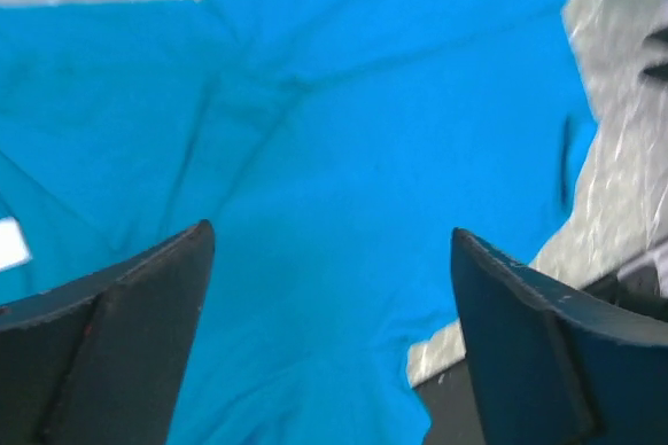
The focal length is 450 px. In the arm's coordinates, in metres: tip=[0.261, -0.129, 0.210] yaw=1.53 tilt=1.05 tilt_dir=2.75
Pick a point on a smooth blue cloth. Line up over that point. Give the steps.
Smooth blue cloth: at (348, 116)
Where the gripper would land: (198, 221)
Error right in the picture ≈ 0.122 m
Error up in the picture ≈ 0.091 m
Picture right, in the arm's axes = (cos(yaw), sin(yaw)) = (cos(1.53), sin(1.53)) = (0.041, 0.999)
Picture up, in the arm's axes = (-sin(yaw), cos(yaw)) = (-0.999, 0.041)
Move = error right * picture right + error up * picture up = 0.122 * (0.041, 0.999) + 0.091 * (-0.999, 0.041) = (-0.086, 0.126) m
New position = tip + move = (0.261, -0.129) + (-0.086, 0.126) = (0.175, -0.003) m
Length of the move = sqrt((-0.086)^2 + 0.126^2) = 0.153 m
Lined up already (within 0.02 m)? 0.153 >= 0.02, so no
